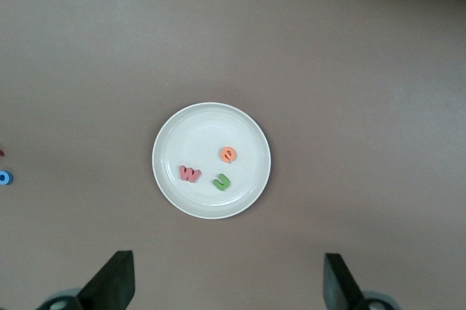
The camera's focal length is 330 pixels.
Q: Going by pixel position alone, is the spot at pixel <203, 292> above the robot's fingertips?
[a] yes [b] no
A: [b] no
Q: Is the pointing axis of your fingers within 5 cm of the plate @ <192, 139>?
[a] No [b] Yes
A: [a] No
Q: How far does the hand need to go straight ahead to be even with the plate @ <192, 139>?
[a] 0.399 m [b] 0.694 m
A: [a] 0.399 m
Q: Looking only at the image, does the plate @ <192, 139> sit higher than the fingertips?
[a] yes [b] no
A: [a] yes
